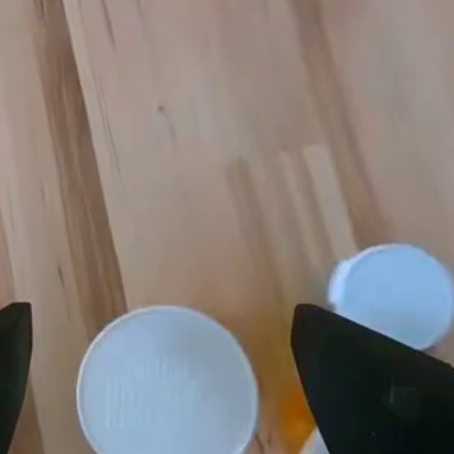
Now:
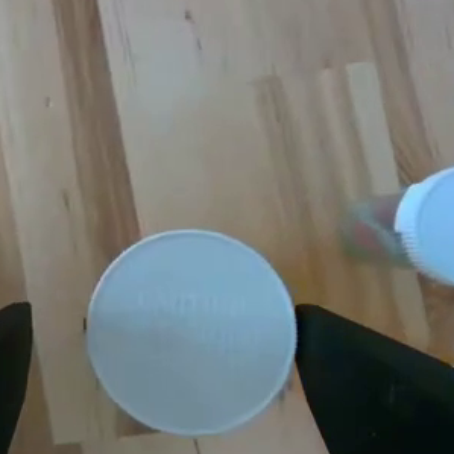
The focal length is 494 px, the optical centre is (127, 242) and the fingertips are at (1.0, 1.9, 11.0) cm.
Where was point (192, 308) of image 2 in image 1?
[166, 376]
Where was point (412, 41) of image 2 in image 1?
[359, 123]
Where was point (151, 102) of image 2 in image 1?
[133, 186]
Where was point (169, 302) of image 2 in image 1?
[147, 372]
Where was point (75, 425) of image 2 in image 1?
out of view
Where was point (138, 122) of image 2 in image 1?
[122, 204]
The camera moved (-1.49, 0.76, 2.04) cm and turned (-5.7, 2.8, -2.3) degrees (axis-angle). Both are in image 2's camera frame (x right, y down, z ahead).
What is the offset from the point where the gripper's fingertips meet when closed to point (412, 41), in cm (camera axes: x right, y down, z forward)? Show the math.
Same point in image 1: (359, 123)
Lens distortion: small
Corrected for the turn = (359, 123) rotated by (5.7, -2.8, 2.3) degrees = (342, 82)
Disparity in x = 342 - 412 = -70 px
Pixels from centre = 342 - 127 = 215 px
Depth = (focal length * move right - pixels from centre * move ahead) / disparity = (494 * (-1.49) - 215 * 2.04) / (-70) = (-736.06 - 438.6) / (-70) = -1174.66 / (-70) = 16.8 cm
Right of the camera ~ 9.8 cm
Down from the camera ~ -7.0 cm
Offset = (right, down, depth) - fingertips = (9.8, -7.0, 16.8) - (1.0, 1.9, 11.0) = (8.8, -8.9, 5.8) cm
Between the fingers? no
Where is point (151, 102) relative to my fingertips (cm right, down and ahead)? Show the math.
Same point in image 1: (133, 186)
Lens distortion: small
Corrected for the turn = (133, 186) rotated by (5.7, -2.8, 2.3) degrees = (112, 135)
Disparity in x = 112 - 151 = -39 px
Pixels from centre = 112 - 127 = -15 px
Depth = (focal length * move right - pixels from centre * move ahead) / disparity = (494 * (-1.49) - (-15) * 2.04) / (-39) = (-736.06 - (-30.6)) / (-39) = -705.46 / (-39) = 18.1 cm
Right of the camera = (x - centre x) * depth / focal length = (151 - 127) * 18.1 / 494 = 0.9 cm
Down from the camera = (y - centre y) * depth / focal length = (102 - 242) * 18.1 / 494 = -5.1 cm
Offset = (right, down, depth) - fingertips = (0.9, -5.1, 18.1) - (1.0, 1.9, 11.0) = (-0.1, -7.0, 7.1) cm
Between the fingers? no
